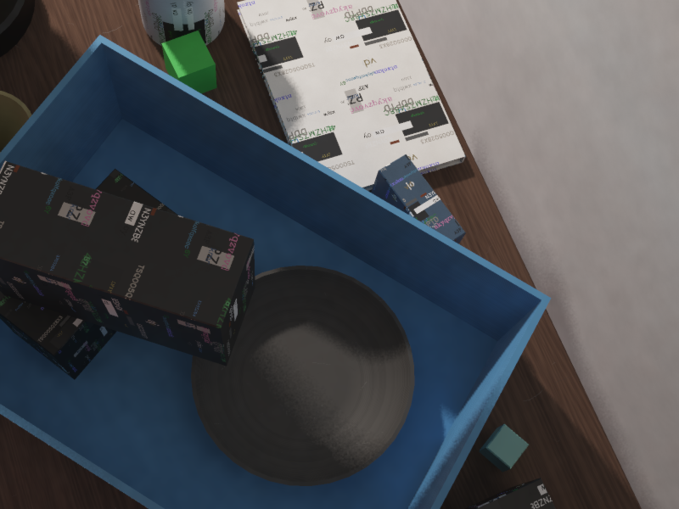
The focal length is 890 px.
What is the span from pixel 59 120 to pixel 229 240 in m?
0.202

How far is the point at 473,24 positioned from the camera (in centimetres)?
105.5

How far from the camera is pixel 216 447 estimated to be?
2.233 ft

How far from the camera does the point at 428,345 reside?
28.51 inches

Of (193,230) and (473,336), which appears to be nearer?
(193,230)

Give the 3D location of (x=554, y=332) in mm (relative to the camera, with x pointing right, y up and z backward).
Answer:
(179, -65, -742)

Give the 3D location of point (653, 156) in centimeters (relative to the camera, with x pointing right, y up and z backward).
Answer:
(28.0, 8.8, -79.6)

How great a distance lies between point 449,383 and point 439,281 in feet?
0.286

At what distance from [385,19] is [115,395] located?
1.342 feet

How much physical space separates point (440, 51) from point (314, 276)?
568 millimetres

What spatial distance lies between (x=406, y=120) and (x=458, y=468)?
32.9 cm

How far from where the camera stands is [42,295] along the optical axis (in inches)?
23.23

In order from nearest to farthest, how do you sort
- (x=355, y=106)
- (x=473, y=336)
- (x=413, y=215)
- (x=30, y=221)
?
(x=30, y=221) → (x=413, y=215) → (x=473, y=336) → (x=355, y=106)

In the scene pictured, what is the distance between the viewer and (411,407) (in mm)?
706

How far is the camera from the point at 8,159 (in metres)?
0.623

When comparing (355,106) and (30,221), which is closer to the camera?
(30,221)

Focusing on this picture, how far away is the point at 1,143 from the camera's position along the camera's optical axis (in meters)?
0.736

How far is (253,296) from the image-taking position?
701mm

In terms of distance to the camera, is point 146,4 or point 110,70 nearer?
point 110,70

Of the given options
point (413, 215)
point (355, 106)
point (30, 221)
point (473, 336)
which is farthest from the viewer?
point (355, 106)

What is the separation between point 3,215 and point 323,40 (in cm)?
36.2

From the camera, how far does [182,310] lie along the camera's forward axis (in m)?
0.532

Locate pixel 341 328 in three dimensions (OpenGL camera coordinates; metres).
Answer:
(0.002, -0.060, -0.715)
